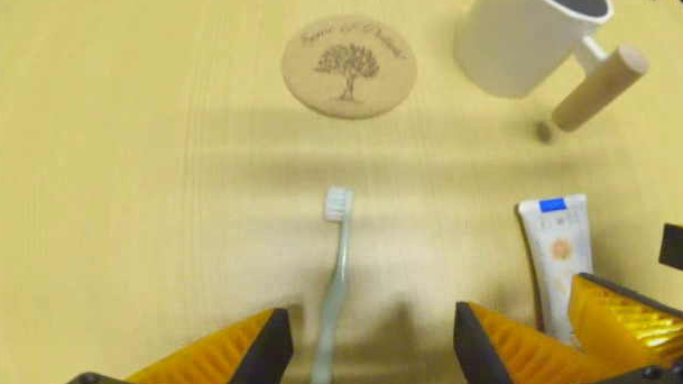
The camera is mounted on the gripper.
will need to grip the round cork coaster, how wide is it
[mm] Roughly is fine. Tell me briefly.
About 87mm.

